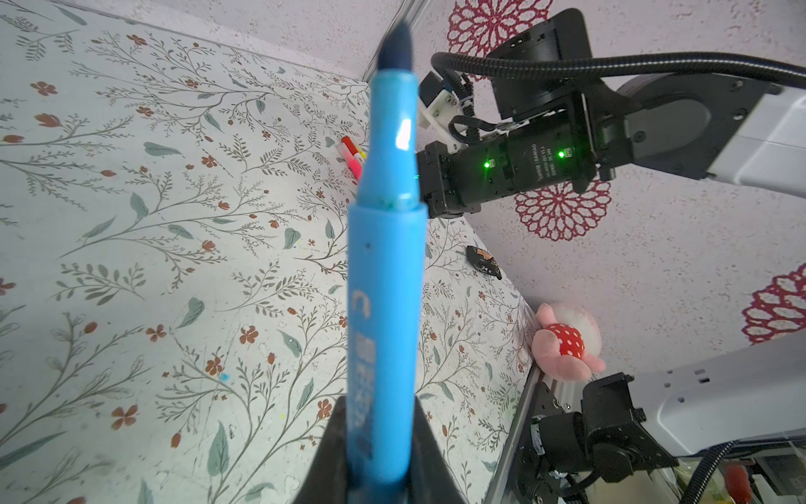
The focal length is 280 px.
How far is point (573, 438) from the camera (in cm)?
36.1
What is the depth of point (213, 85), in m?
0.403
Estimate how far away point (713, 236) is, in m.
0.468
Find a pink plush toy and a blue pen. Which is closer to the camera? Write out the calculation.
Pink plush toy: at (566, 345), depth ≈ 49.2 cm
Blue pen: at (387, 214), depth ≈ 4.8 cm
Compare the depths: 4.8 < 49.2
Closer: blue pen
